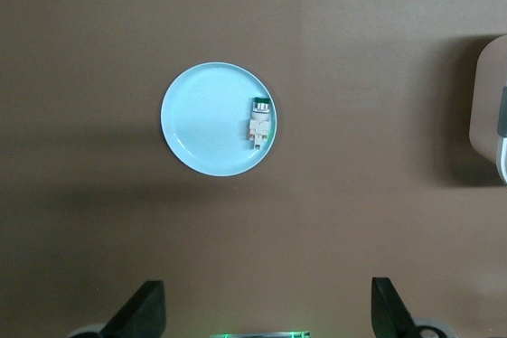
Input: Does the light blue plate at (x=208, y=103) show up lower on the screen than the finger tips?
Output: No.
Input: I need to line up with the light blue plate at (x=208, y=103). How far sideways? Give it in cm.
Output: 12.7cm left.
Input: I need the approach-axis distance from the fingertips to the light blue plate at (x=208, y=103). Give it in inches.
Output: 16.4in.
